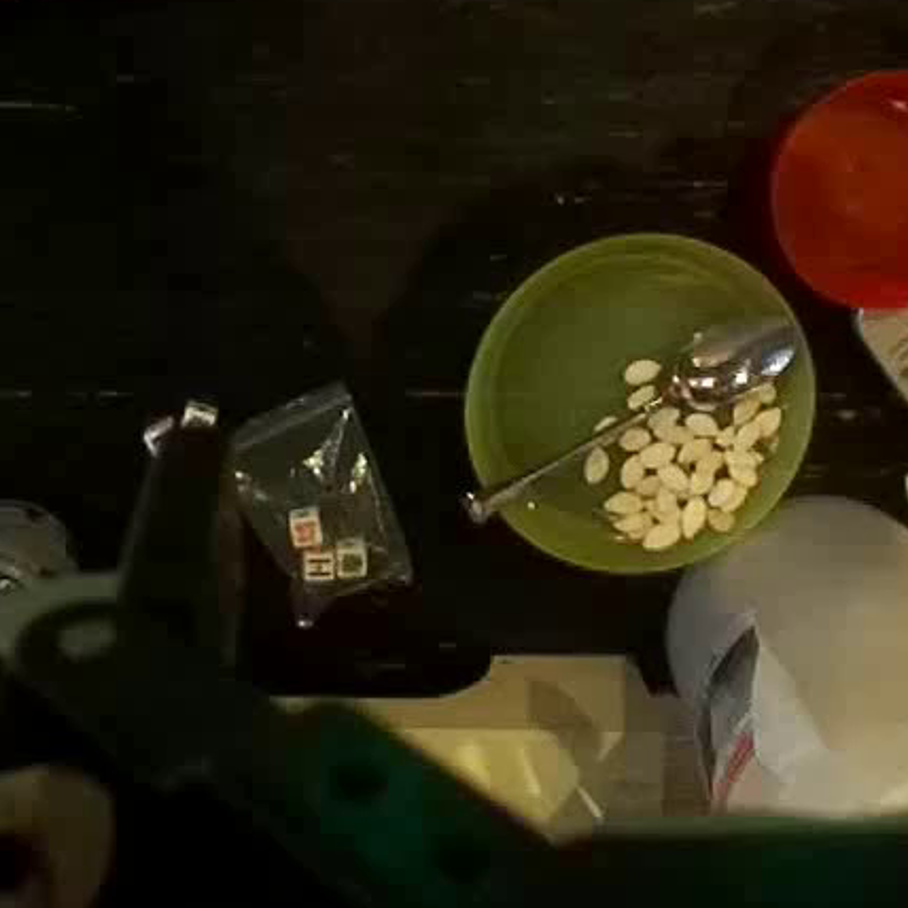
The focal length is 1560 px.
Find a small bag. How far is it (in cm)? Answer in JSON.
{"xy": [323, 503], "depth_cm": 83.7}
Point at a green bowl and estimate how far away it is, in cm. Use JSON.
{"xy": [609, 376], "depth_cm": 81.6}
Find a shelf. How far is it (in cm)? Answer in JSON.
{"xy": [567, 694], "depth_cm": 84.8}
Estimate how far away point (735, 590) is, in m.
0.769
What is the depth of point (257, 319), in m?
0.820
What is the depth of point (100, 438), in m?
0.833
